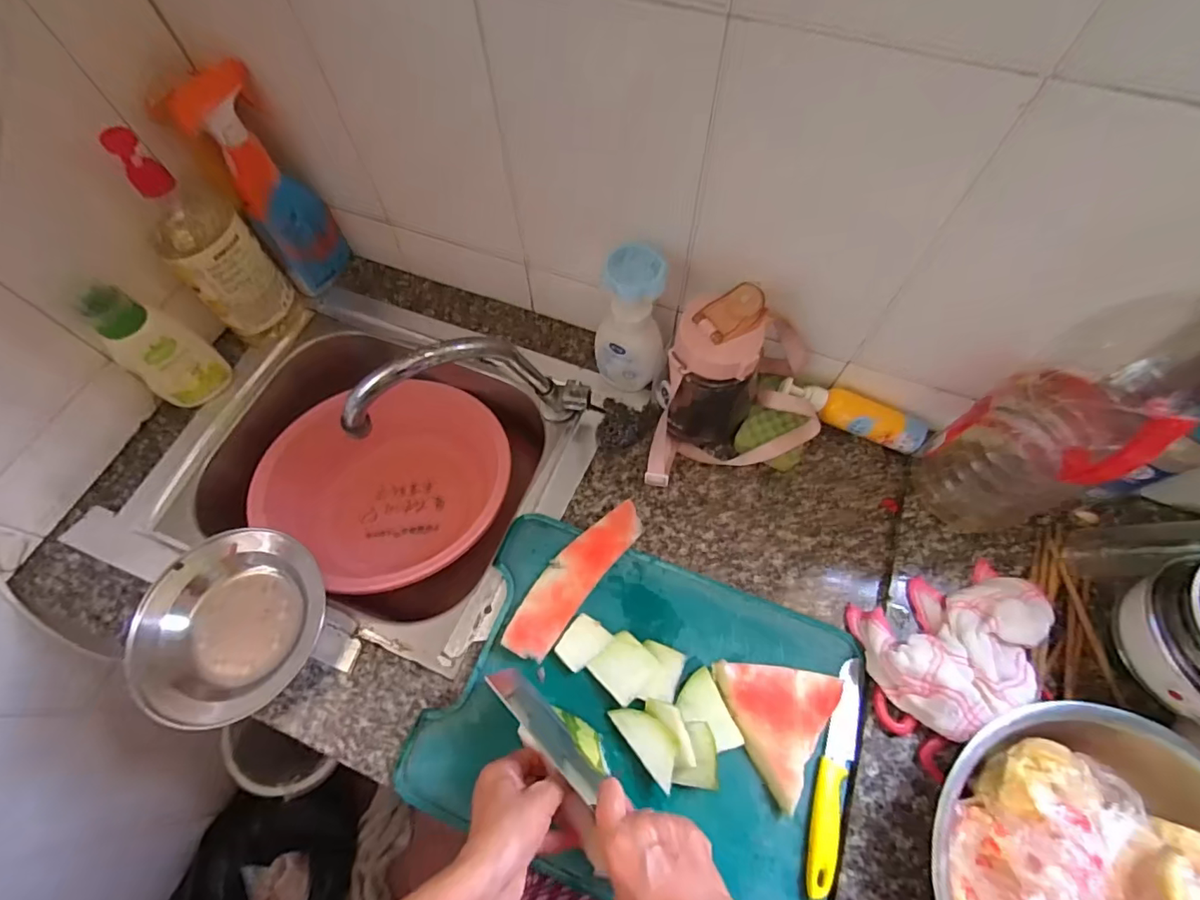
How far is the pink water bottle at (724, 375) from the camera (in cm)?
57.5
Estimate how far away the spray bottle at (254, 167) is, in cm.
63.3
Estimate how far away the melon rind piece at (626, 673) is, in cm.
52.6
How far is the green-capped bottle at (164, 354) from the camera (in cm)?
61.0
